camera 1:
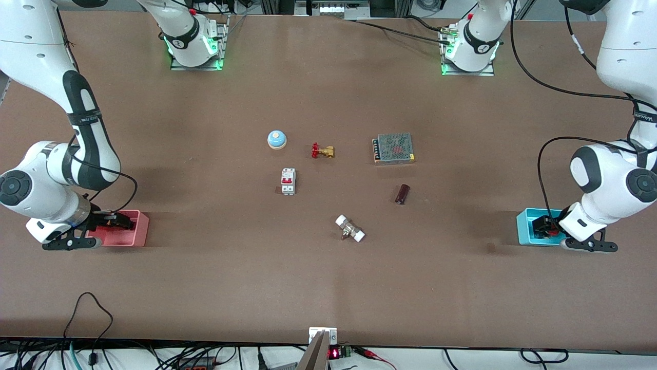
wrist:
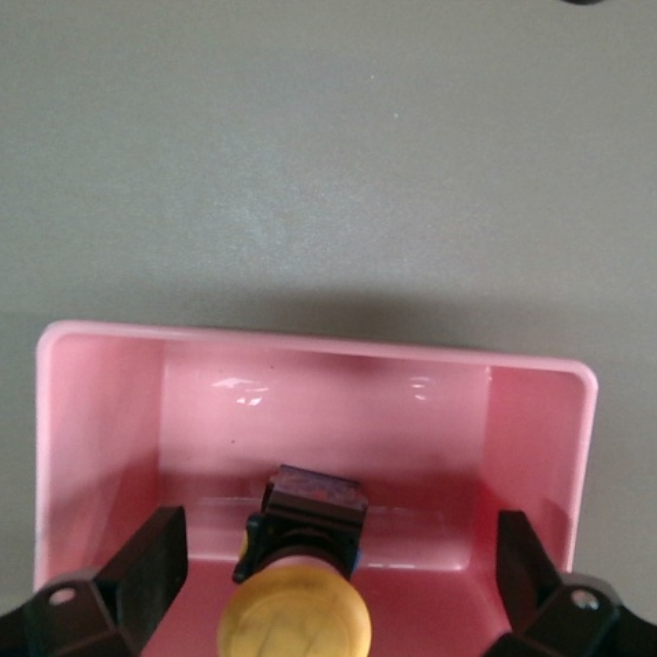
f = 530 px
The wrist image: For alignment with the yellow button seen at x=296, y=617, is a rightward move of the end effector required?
No.

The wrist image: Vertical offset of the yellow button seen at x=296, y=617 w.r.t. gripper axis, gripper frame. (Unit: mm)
Looking through the wrist camera, the vertical separation between the gripper's forward line and the yellow button seen at x=296, y=617 is 7 mm down.

